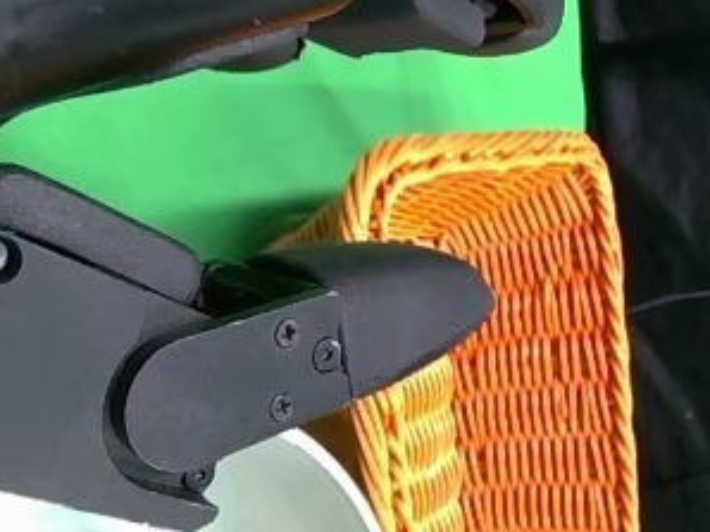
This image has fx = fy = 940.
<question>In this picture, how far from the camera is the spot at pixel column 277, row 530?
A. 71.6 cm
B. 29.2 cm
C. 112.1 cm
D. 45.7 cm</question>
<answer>B</answer>
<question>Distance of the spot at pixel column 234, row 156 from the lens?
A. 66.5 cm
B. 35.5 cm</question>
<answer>B</answer>
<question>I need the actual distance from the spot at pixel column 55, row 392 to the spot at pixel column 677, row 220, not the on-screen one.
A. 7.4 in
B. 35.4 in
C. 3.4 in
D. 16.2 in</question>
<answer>B</answer>
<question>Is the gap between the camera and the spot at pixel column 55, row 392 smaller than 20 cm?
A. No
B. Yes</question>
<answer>B</answer>
